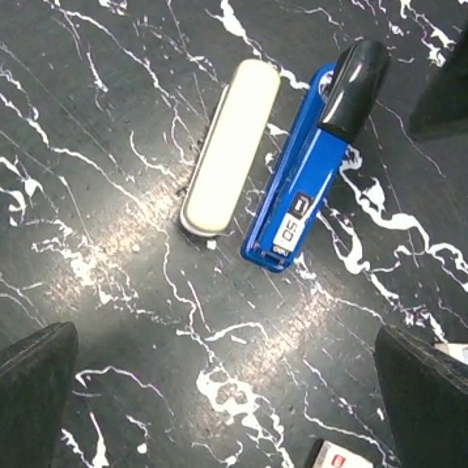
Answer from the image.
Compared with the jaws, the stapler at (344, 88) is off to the right.
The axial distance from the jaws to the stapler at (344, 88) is 8 inches.
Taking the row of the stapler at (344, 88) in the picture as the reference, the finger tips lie below it.
